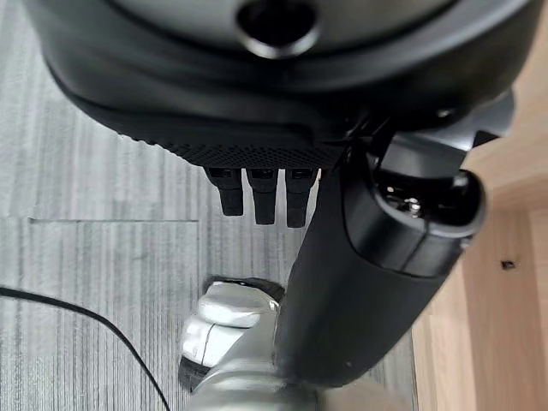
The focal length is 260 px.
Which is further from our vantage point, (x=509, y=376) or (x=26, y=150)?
(x=509, y=376)

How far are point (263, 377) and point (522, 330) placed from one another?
2.395 ft

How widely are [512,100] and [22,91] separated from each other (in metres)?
0.75

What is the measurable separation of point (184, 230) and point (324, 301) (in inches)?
20.17

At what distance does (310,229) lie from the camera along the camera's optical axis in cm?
8.4

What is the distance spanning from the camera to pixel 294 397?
10.2 centimetres

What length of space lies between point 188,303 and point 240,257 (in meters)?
0.14

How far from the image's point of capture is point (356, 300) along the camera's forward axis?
0.07 m

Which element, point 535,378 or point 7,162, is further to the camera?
point 535,378

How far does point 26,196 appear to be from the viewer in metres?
0.48

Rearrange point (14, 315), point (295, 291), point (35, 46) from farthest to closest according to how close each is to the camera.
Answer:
point (35, 46)
point (14, 315)
point (295, 291)

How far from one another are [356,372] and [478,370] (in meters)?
0.66

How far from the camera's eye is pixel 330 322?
3.11 inches

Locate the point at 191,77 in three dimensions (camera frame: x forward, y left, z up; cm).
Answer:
(5.1, 1.9, 2.7)

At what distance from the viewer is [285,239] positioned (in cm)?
58.4

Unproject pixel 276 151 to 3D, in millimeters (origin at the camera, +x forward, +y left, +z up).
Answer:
(77, 3, 19)

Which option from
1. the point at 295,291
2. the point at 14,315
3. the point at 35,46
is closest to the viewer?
the point at 295,291

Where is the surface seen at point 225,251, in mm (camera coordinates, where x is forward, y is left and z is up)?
(550, 129, -77)

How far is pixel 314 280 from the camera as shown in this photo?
8.0cm

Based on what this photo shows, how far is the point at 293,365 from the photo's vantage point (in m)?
0.10

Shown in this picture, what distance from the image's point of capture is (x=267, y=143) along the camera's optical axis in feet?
0.23

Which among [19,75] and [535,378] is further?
[535,378]

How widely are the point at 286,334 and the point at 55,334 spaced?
1.931 feet
